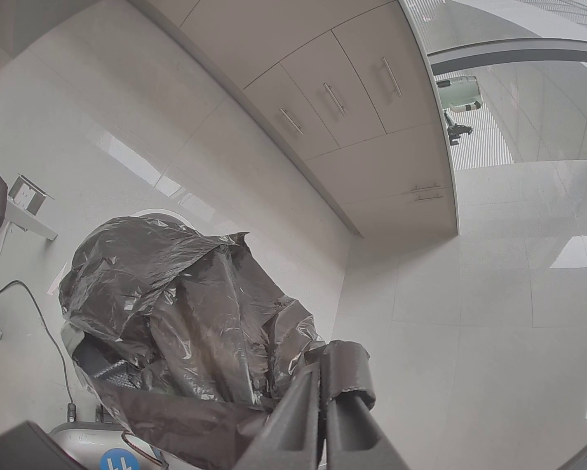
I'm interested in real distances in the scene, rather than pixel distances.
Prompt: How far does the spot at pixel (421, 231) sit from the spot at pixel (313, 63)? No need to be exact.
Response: 113 cm

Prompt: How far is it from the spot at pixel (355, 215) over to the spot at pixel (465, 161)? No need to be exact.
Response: 96 cm

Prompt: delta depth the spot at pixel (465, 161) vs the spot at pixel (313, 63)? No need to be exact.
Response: 59 cm

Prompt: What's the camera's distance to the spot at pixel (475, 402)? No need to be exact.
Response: 59 cm

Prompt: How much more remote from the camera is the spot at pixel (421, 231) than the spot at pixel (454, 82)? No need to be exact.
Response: 50 cm

